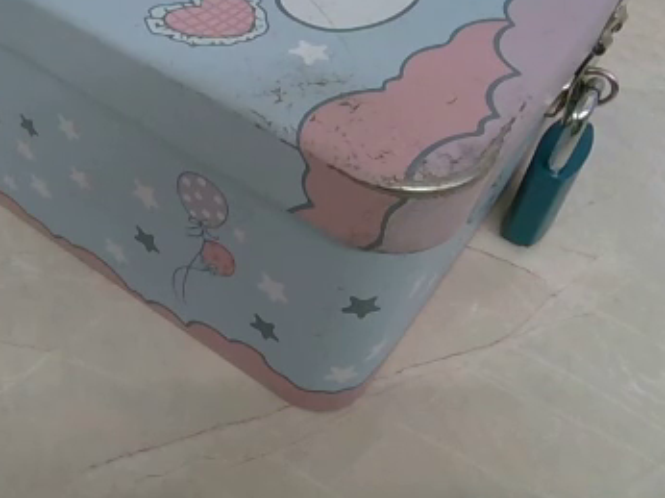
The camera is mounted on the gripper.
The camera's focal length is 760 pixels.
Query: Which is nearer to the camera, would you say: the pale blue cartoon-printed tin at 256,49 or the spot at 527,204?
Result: The pale blue cartoon-printed tin at 256,49.
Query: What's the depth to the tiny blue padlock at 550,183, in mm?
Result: Approximately 188 mm.
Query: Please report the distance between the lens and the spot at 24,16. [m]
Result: I'd say 0.123 m.
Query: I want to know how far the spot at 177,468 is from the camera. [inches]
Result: Somewhere near 5.9 in.
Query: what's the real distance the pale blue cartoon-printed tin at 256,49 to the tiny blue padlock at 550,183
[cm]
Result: About 9.5 cm apart.
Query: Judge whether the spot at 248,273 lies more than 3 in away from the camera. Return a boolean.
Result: true
